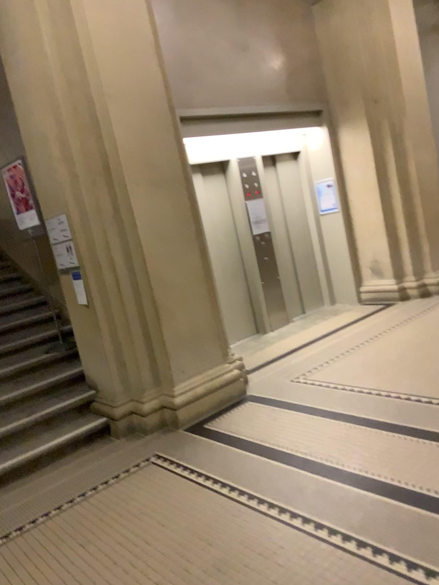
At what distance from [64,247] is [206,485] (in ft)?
7.30

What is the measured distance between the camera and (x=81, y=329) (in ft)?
13.8

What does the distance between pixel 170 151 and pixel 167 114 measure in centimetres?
31

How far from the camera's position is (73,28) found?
3762 mm

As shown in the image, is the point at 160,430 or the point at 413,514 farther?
the point at 160,430

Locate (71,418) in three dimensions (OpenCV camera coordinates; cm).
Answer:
(-123, 104, 424)

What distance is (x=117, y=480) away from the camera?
3299mm

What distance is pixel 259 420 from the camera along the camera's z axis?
3761mm

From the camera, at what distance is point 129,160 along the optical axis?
150 inches

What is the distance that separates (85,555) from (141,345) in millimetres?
1738

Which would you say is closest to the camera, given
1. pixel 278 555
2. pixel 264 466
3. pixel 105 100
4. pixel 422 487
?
pixel 278 555

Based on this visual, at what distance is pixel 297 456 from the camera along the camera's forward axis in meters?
3.10

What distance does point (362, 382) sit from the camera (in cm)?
405

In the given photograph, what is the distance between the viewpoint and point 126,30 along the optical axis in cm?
379

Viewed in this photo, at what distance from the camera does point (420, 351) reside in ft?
14.5

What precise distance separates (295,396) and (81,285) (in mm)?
1922

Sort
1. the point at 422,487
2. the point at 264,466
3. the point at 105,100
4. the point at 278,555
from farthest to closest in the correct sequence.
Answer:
the point at 105,100
the point at 264,466
the point at 422,487
the point at 278,555

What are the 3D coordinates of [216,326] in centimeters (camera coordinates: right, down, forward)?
(-3, 29, 437)

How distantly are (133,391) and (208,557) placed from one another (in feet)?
6.43

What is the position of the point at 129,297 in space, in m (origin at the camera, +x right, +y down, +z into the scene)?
(-0.71, 0.04, 3.99)

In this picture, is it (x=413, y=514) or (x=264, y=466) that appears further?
(x=264, y=466)

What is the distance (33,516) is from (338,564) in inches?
73.8

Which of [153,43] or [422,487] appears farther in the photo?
[153,43]
